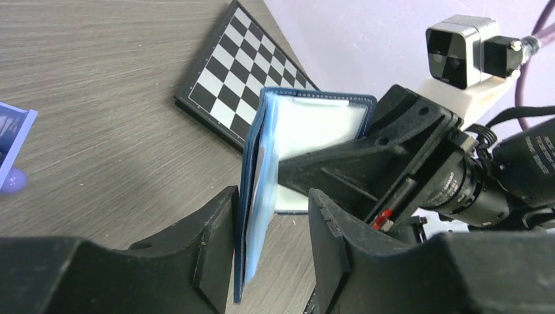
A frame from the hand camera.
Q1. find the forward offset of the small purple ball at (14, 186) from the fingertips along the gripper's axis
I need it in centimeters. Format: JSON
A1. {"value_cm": 2.9}

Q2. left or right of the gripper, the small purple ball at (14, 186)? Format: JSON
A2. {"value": "left"}

